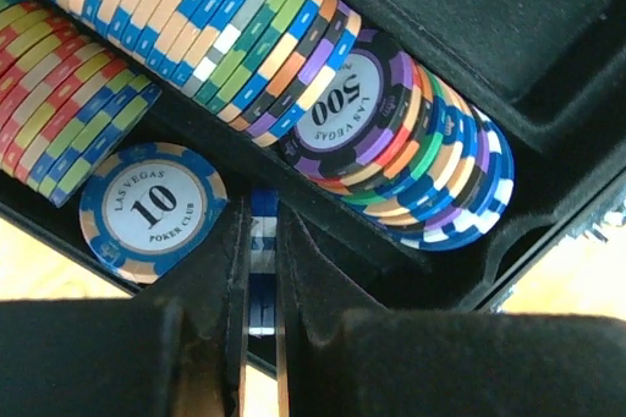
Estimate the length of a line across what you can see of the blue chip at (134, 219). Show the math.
Physical size ≈ 3.5 cm
Opposite edges: (97, 257), (198, 155)
Size in the image = √((198 - 97)² + (257 - 155)²) = 144 px
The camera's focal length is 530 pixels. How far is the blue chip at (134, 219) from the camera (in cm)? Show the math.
Distance = focal length · physical size / size in the image = 530 · 3.5 / 144 = 12.9 cm
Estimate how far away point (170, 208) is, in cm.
13.2
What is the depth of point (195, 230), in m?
0.131
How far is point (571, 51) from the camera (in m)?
0.143
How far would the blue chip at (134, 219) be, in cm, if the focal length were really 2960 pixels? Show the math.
Distance = focal length · physical size / size in the image = 2960 · 3.5 / 144 = 71.9 cm
